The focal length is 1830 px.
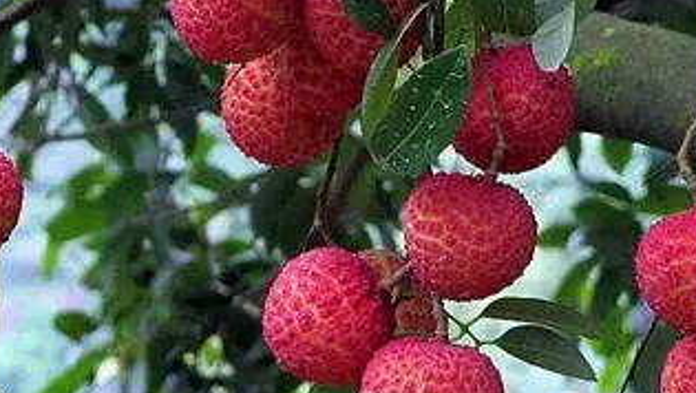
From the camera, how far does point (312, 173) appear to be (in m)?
1.41

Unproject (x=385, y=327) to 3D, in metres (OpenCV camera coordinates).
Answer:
(0.01, 0.04, 0.55)

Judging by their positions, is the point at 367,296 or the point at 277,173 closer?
the point at 367,296

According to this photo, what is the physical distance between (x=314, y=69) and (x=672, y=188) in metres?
0.81

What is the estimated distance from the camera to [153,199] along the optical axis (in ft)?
4.93

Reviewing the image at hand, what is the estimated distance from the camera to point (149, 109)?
1540 mm

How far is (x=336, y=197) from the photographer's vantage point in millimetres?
1126

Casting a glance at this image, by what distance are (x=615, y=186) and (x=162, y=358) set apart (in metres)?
0.37

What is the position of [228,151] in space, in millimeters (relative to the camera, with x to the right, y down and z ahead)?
(-260, -99, 3987)

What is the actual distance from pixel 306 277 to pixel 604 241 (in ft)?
2.97

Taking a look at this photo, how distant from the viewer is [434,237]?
523 millimetres

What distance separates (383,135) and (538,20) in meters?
0.07

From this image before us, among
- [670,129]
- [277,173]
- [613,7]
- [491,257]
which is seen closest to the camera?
[491,257]

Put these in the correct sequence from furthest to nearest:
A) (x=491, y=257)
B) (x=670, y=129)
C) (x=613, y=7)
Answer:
(x=613, y=7)
(x=670, y=129)
(x=491, y=257)

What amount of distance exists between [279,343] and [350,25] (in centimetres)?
10

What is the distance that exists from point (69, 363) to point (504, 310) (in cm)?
98

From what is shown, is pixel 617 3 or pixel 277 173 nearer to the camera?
pixel 617 3

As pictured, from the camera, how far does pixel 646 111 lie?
87cm

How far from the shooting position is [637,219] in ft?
4.78

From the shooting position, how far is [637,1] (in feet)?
3.74

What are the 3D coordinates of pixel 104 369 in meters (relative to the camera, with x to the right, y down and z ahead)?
(-0.22, 0.15, 1.61)

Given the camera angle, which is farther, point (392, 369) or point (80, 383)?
point (80, 383)

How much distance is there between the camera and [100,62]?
4.72 ft
